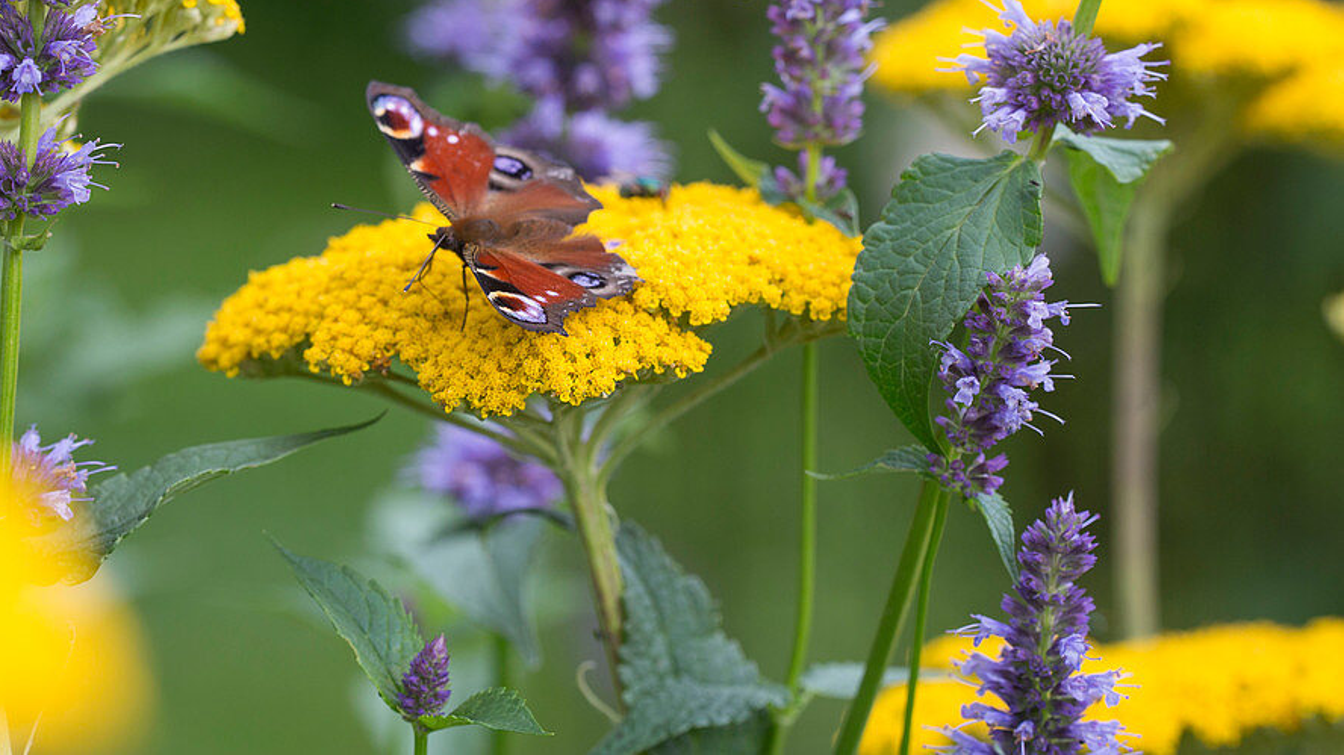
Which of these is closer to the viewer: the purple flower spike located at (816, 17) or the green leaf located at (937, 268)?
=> green leaf
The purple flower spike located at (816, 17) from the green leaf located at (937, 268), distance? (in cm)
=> 7.3
